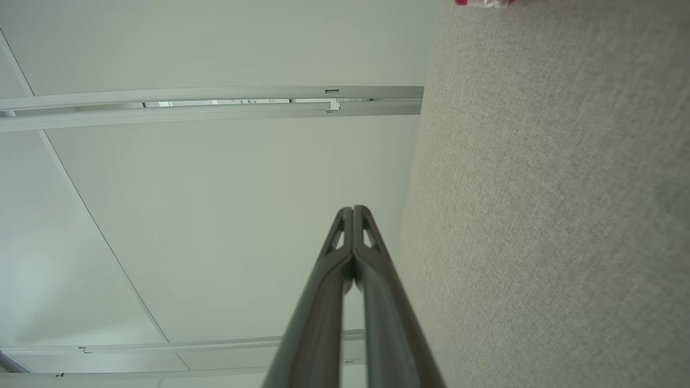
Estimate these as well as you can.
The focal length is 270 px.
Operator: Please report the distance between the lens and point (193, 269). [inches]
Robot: 34.9
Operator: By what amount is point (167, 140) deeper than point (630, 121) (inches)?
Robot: 21.9
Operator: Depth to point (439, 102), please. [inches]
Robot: 11.4
